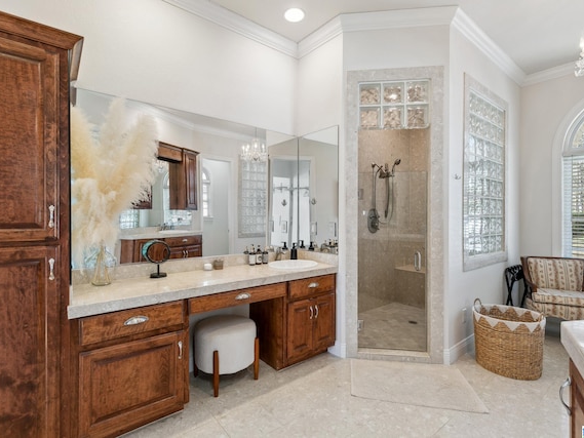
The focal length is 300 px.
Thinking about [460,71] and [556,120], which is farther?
[556,120]

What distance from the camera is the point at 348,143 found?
2855 millimetres

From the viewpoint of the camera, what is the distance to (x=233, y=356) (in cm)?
228

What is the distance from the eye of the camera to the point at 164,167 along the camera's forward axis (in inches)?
94.4

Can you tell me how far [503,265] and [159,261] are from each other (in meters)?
3.81

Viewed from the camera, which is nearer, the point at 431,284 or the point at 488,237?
the point at 431,284

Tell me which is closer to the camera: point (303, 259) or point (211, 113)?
point (211, 113)

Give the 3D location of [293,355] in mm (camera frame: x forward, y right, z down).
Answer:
(2595, 4, 1174)

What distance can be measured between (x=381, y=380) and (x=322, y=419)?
2.33 ft

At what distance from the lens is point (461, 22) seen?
9.24ft

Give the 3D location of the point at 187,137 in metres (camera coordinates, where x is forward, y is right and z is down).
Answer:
(2.54, -0.89, -0.69)

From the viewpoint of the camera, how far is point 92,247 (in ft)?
6.57

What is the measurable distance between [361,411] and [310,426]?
1.28 feet

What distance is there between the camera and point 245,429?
6.22 ft

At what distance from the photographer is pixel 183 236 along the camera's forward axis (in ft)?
8.25

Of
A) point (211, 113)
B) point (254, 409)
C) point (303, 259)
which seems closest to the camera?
point (254, 409)

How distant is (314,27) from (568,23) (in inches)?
93.1

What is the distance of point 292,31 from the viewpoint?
119 inches

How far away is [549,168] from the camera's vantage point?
3830 millimetres

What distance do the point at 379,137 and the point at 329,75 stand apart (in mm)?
820

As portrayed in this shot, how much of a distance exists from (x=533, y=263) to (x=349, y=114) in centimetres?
287

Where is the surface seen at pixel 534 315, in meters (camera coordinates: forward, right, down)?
(2.78, 2.19, 0.87)

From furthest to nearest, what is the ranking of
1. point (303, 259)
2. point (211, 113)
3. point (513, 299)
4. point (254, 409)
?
1. point (513, 299)
2. point (303, 259)
3. point (211, 113)
4. point (254, 409)
